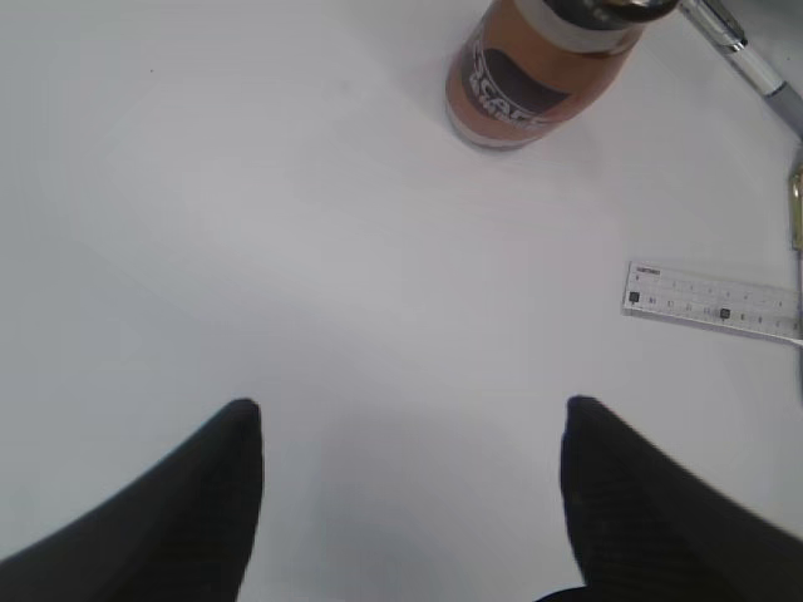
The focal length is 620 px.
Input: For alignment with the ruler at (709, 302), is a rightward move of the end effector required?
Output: yes
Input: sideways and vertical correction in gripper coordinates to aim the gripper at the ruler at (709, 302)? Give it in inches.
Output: right 6.3 in and down 2.3 in
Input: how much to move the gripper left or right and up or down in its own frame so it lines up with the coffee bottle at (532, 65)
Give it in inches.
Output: right 1.7 in and up 2.6 in
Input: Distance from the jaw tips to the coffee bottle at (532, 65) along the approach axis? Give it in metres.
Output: 0.134 m
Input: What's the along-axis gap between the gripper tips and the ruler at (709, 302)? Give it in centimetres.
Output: 20.7 cm
